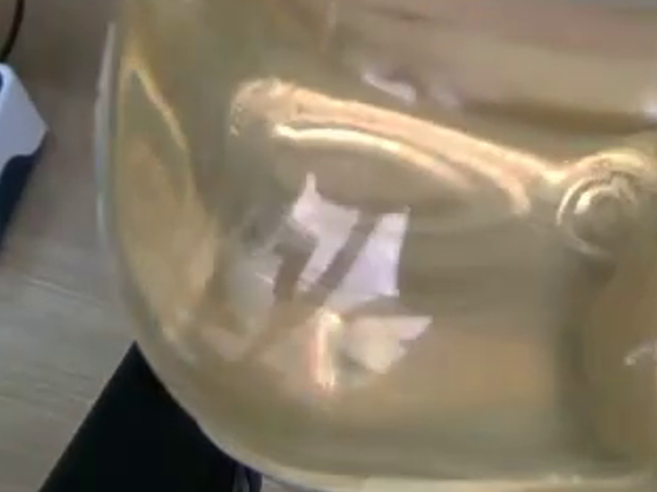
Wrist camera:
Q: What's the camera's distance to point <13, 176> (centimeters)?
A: 45.0 cm
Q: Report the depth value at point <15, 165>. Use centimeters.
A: 45.0 cm
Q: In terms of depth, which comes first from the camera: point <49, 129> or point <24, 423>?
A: point <24, 423>
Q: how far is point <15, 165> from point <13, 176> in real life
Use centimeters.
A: 0.7 cm
